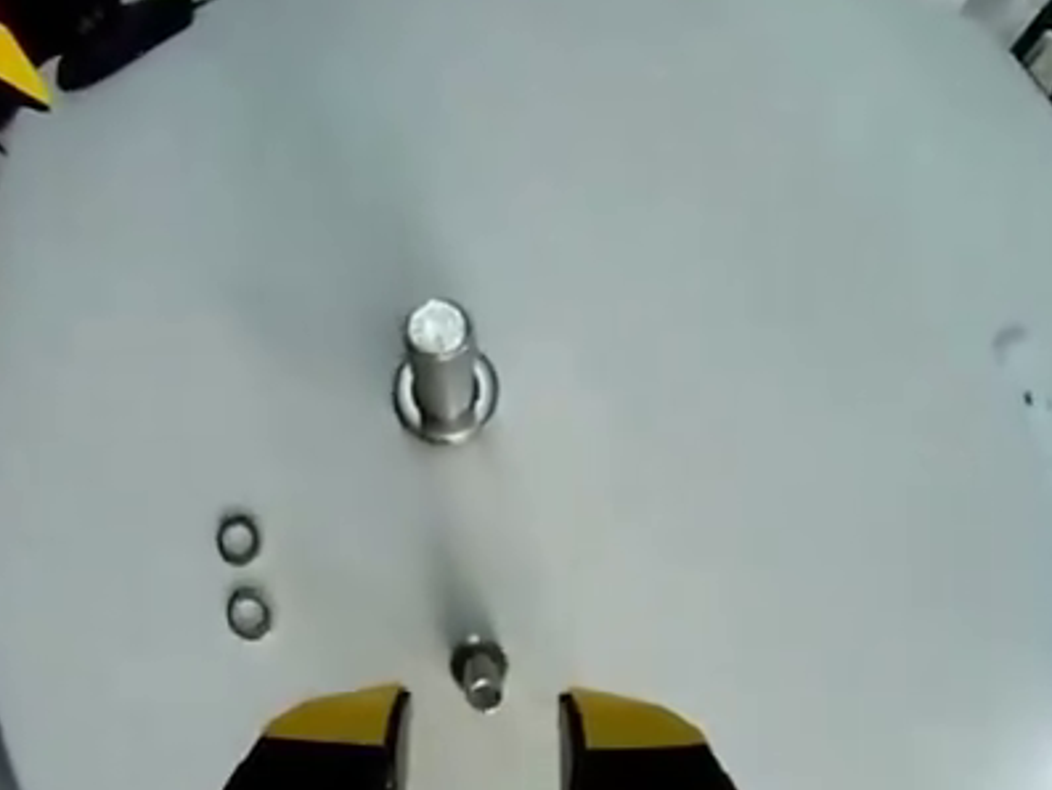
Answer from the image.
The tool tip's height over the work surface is 0.064 metres.
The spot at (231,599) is 0.000 metres above the work surface.
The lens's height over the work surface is 0.200 metres.
